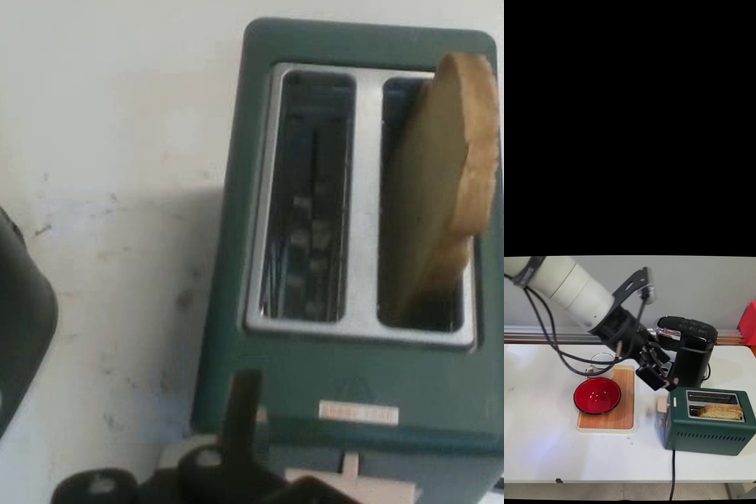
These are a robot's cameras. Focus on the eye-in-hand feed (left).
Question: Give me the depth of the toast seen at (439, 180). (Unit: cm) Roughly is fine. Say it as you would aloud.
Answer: thirty-four centimetres

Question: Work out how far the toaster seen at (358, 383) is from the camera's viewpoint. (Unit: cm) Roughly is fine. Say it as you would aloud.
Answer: thirty-two centimetres

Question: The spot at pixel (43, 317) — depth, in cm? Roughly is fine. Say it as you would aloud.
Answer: forty-eight centimetres

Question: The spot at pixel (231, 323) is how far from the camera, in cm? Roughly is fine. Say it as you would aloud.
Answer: thirty-three centimetres

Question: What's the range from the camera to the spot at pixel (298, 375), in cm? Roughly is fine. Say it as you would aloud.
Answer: thirty-two centimetres

